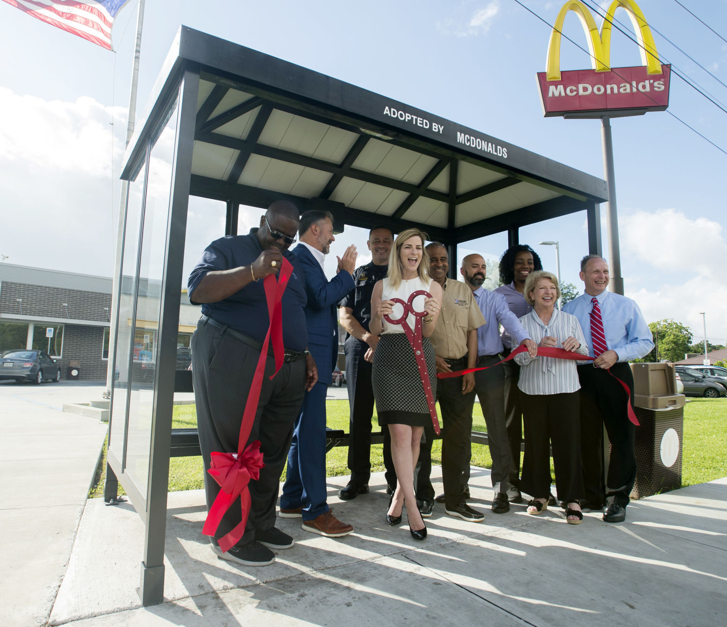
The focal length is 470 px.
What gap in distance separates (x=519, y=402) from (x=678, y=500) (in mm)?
1664

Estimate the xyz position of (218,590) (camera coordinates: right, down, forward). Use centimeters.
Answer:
(-70, 133, 225)

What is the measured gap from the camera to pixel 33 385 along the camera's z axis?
19.9 meters

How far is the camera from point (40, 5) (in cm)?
862

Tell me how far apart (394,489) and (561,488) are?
4.31 ft

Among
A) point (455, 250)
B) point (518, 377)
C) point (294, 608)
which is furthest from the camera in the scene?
point (455, 250)

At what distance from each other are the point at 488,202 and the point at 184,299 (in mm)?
3767

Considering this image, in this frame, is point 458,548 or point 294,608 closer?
point 294,608

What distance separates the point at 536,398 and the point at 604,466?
0.91 m

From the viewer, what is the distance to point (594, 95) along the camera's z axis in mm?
12430

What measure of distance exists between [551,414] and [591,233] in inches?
76.5

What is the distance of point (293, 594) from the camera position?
221 centimetres

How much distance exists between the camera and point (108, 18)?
31.4 feet

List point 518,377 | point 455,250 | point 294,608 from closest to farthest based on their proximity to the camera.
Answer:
point 294,608
point 518,377
point 455,250

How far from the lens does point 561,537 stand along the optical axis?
312cm

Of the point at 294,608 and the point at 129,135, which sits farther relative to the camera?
the point at 129,135

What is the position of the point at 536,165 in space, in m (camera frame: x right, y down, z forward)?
(1.41, -1.20, 3.82)

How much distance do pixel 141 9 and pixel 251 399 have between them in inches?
459

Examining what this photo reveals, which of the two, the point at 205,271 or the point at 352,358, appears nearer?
the point at 205,271

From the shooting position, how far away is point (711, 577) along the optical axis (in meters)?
2.56

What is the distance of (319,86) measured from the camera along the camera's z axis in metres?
2.70

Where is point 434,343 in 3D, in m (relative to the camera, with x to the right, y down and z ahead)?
(0.55, 0.23, 3.63)

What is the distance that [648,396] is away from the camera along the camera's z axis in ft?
13.8
